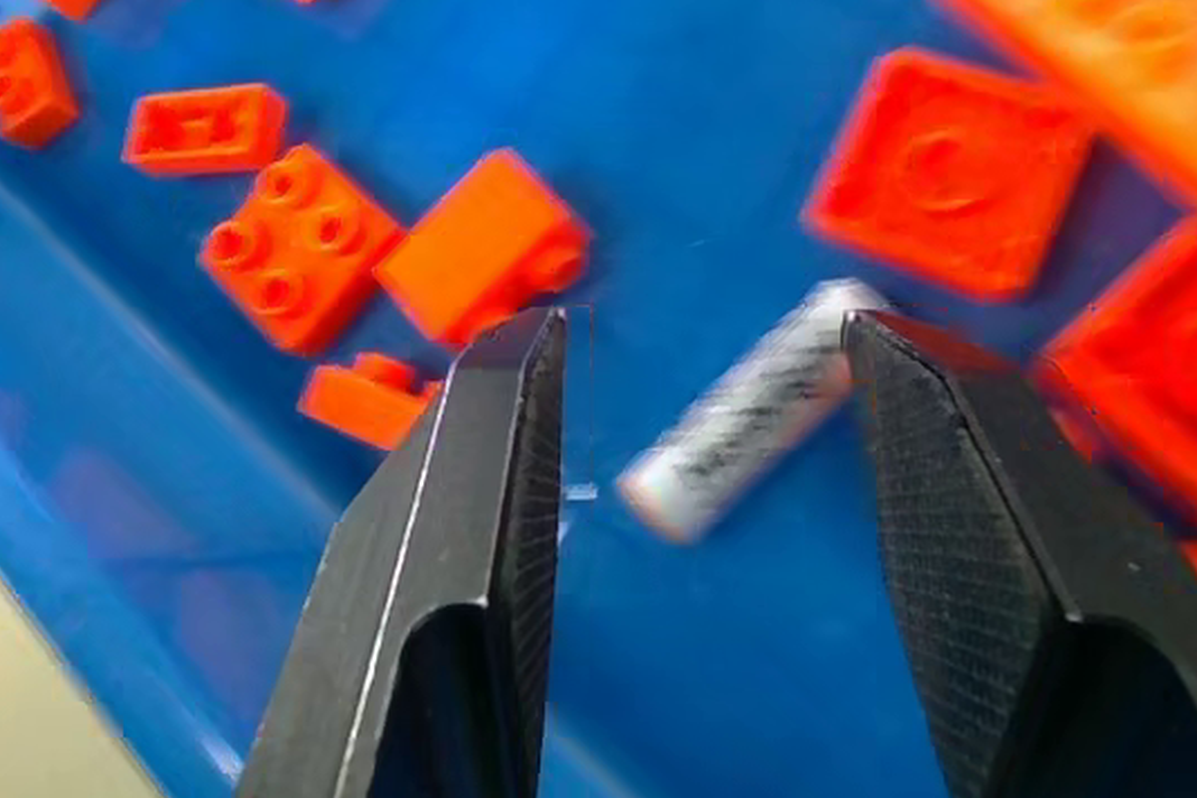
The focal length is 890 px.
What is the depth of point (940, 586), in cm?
7.5
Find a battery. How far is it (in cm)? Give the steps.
Position in the image: (747, 411)
Edges: (642, 521), (880, 297)
Size in the image = sqrt((880 - 642)^2 + (521 - 297)^2) = 327 px
Real size ≈ 5.1 cm
Distance = focal length * real size / size in the image = 890 * 5.1 / 327 = 13.9 cm
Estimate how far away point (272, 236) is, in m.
0.173
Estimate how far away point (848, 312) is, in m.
0.127
